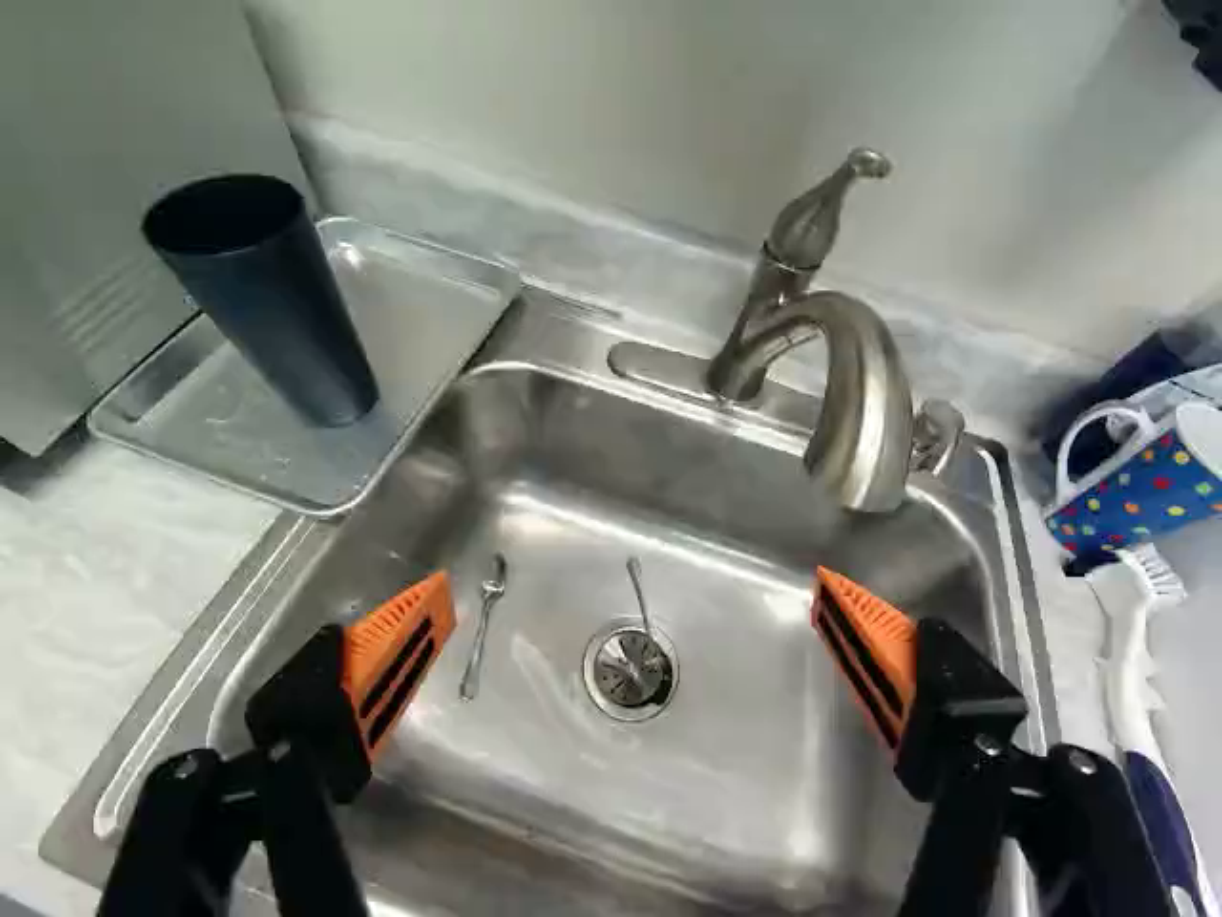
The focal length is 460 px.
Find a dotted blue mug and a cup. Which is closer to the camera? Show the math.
Dotted blue mug: pixel (1142, 507), depth ~ 37.3 cm
Cup: pixel (260, 306), depth ~ 28.5 cm
Compare the depths: 28.5 < 37.3
Answer: cup
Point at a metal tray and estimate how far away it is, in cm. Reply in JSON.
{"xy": [197, 409], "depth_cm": 38.7}
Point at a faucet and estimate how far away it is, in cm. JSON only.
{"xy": [860, 453], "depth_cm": 22.3}
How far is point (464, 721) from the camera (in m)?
0.487
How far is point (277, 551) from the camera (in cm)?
34.2
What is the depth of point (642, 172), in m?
0.438
